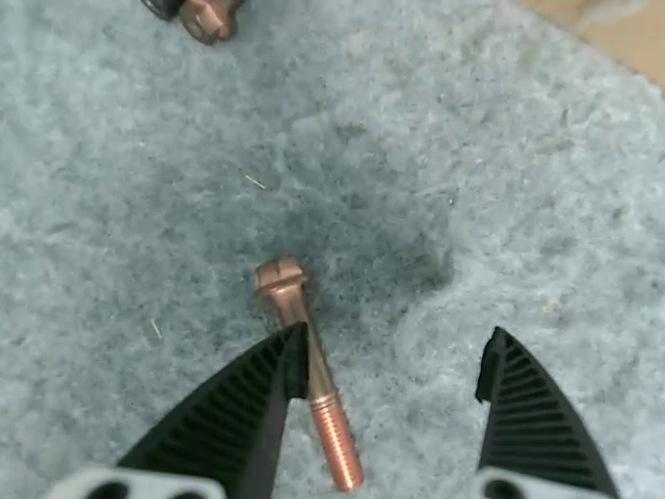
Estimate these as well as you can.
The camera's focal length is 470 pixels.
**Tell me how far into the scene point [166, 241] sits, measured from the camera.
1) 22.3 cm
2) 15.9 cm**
2)

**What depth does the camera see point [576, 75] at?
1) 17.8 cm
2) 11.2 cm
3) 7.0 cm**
1)

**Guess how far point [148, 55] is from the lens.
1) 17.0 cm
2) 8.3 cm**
1)

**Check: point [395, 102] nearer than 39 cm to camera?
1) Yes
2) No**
1)

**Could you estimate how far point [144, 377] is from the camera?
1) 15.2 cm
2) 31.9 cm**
1)

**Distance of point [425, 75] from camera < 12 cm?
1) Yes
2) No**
2)

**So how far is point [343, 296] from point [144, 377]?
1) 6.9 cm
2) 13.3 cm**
1)

